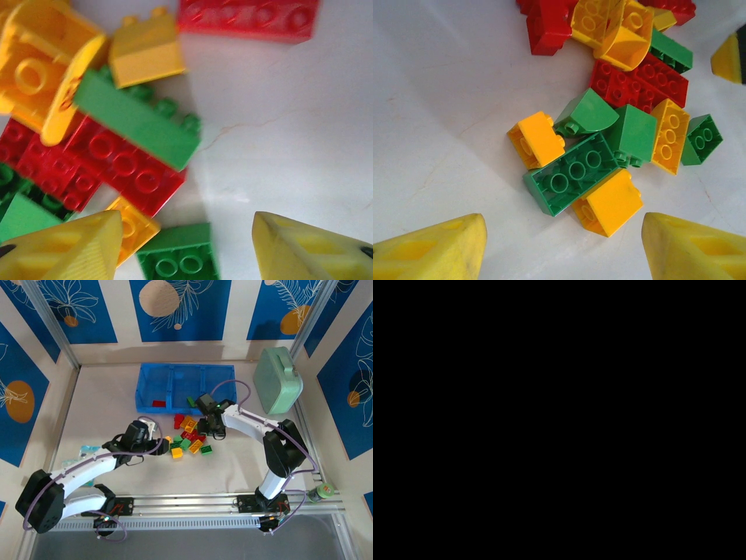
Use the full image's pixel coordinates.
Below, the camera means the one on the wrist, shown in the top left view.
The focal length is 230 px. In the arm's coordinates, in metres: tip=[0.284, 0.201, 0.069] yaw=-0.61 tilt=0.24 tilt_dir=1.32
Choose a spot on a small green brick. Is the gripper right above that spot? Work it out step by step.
Small green brick: pixel (177, 254)
Where the gripper would land: (195, 171)
Offset right in the picture: about -0.009 m
Offset up in the picture: about -0.049 m
Picture right, in the arm's axes = (cos(yaw), sin(yaw)) = (cos(-0.61), sin(-0.61)) = (0.820, -0.573)
Picture up, in the arm's axes = (-sin(yaw), cos(yaw)) = (0.573, 0.820)
Move = offset right * picture right + offset up * picture up = -0.009 * (0.820, -0.573) + (-0.049) * (0.573, 0.820) = (-0.035, -0.035) m
Goal = tip + move = (0.284, 0.201) + (-0.035, -0.035) = (0.249, 0.166) m
Distance to move = sqrt((-0.035)^2 + (-0.035)^2) = 0.049 m
Lined up (within 0.02 m)? 0.049 >= 0.02, so no
